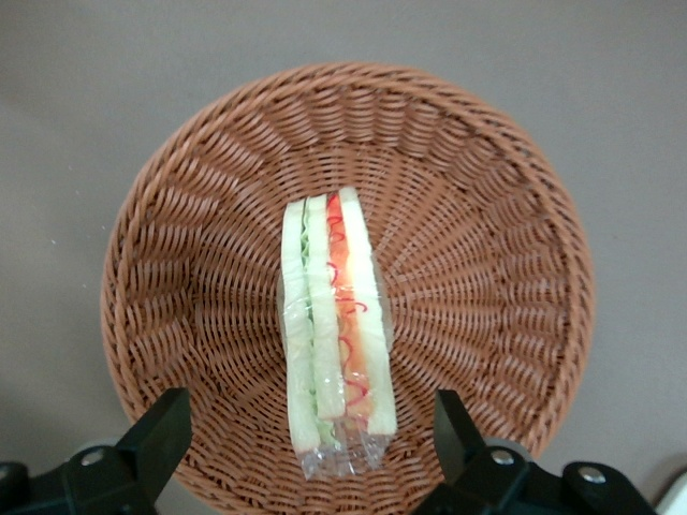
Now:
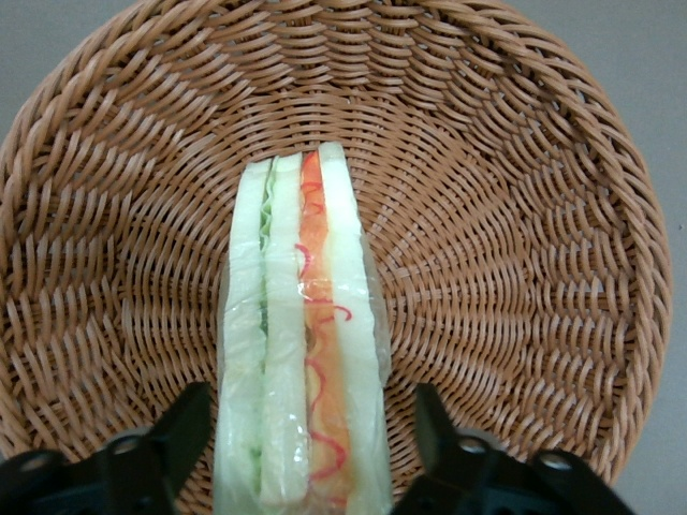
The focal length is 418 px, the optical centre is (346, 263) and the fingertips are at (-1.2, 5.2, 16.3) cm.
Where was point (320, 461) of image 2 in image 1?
[352, 394]
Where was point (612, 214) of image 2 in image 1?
[549, 232]
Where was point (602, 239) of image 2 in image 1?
[545, 250]
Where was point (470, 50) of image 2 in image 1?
[444, 121]
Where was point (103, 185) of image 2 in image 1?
[184, 222]
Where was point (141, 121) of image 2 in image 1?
[212, 176]
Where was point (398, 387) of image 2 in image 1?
[401, 364]
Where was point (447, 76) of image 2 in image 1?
[429, 136]
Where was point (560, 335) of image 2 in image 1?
[522, 321]
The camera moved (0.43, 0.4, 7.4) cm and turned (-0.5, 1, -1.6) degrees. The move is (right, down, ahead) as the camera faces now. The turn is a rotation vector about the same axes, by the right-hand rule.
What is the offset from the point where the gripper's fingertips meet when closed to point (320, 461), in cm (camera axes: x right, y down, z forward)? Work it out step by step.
Same point in image 1: (352, 394)
Lens distortion: small
Corrected for the turn = (352, 394) rotated by (0.5, -1, 1.6) degrees = (341, 390)
Disparity in y = 390 - 461 = -71 px
Pixels from centre = 390 - 263 = 127 px
Depth = (focal length * move down - pixels from centre * move ahead) / disparity = (418 * 0.4 - 127 * 7.4) / (-71) = (167.2 - 939.8) / (-71) = -772.6 / (-71) = 10.9 cm
Right of the camera = (x - centre x) * depth / focal length = (320 - 346) * 10.9 / 418 = -0.7 cm
Down from the camera = (y - centre y) * depth / focal length = (461 - 263) * 10.9 / 418 = 5.2 cm
Offset = (right, down, depth) - fingertips = (-0.7, 5.2, 10.9) - (-1.2, 5.2, 16.3) = (0.5, 0.0, -5.4) cm
Between the fingers? no
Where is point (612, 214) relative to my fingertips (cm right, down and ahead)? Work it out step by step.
Same point in image 1: (549, 232)
Lens distortion: small
Corrected for the turn = (549, 232) rotated by (0.5, -1, 1.6) degrees = (541, 234)
Disparity in x = 541 - 612 = -71 px
Pixels from centre = 541 - 346 = 195 px
Depth = (focal length * move right - pixels from centre * move ahead) / disparity = (418 * 0.43 - 195 * 7.4) / (-71) = (179.74 - 1443) / (-71) = -1263.26 / (-71) = 17.8 cm
Right of the camera = (x - centre x) * depth / focal length = (612 - 346) * 17.8 / 418 = 11.3 cm
Down from the camera = (y - centre y) * depth / focal length = (214 - 263) * 17.8 / 418 = -2.1 cm
Offset = (right, down, depth) - fingertips = (11.3, -2.1, 17.8) - (-1.2, 5.2, 16.3) = (12.5, -7.3, 1.5) cm
Between the fingers? no
